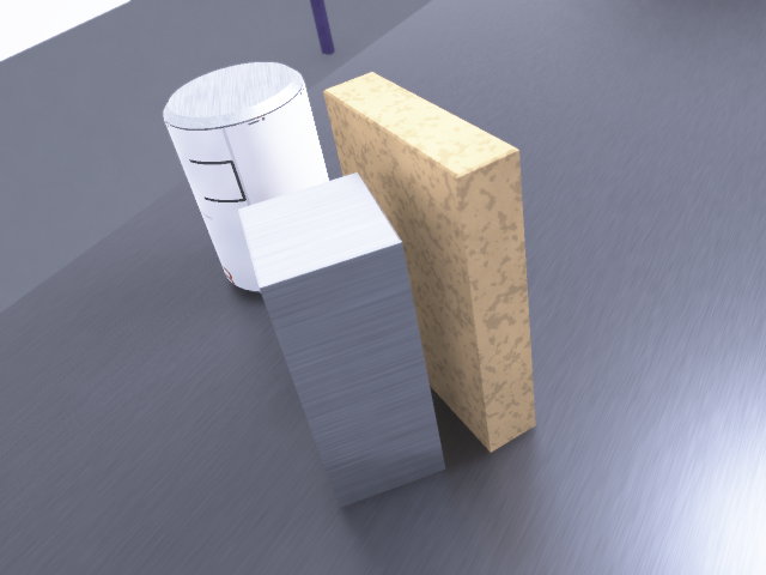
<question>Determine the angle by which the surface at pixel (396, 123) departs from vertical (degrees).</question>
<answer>Roughly 90 degrees.</answer>
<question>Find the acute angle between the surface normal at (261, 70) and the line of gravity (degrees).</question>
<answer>Roughly 0 degrees.</answer>
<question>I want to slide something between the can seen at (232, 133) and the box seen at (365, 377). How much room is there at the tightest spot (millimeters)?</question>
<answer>Roughly 98 millimeters.</answer>
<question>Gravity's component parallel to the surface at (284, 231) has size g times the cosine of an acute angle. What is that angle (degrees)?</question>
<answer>Roughly 90 degrees.</answer>
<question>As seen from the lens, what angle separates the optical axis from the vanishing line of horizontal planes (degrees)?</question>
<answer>Roughly 38 degrees.</answer>
